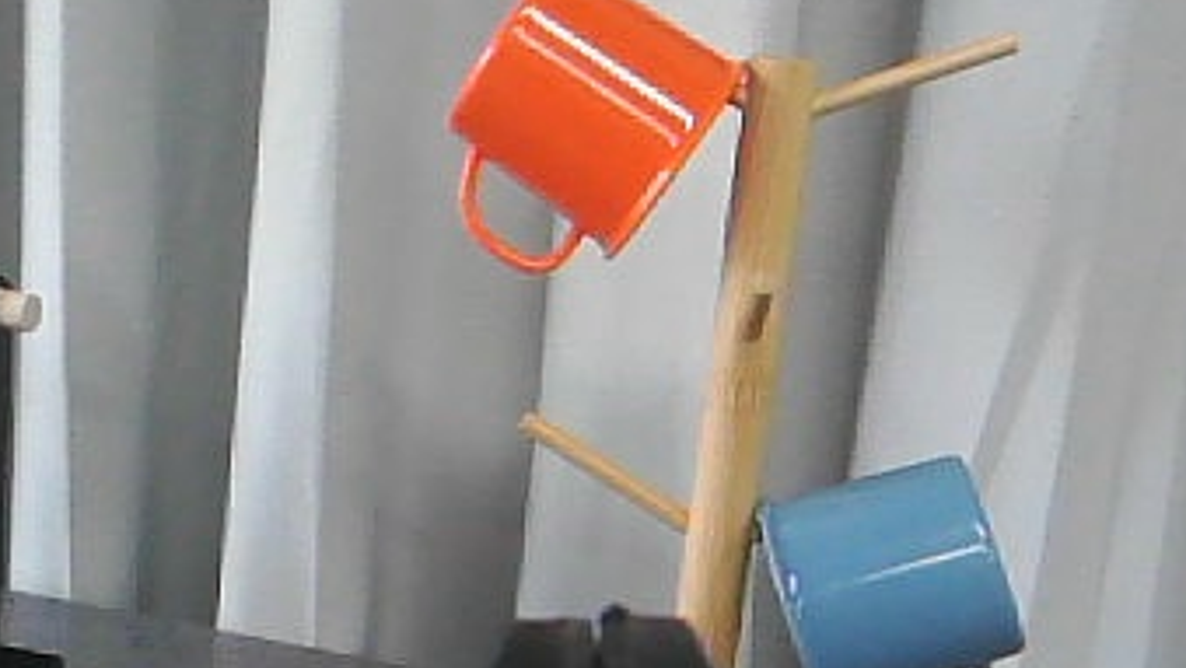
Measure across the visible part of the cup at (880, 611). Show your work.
Actual span ~ 6.8 cm
Edge pixels: (796, 639), (1005, 570)
Span in pixels = sqrt((1005 - 796)**2 + (639 - 570)**2) = 220 px
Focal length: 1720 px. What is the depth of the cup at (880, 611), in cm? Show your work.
Depth = focal length * actual span / span in pixels = 1720 * 6.8 / 220 = 53.2 cm
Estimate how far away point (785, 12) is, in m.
0.673
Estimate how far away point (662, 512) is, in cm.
55.6
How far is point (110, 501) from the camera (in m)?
0.792
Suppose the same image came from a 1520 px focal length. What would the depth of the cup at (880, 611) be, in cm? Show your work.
Depth = focal length * actual span / span in pixels = 1520 * 6.8 / 220 = 47.0 cm
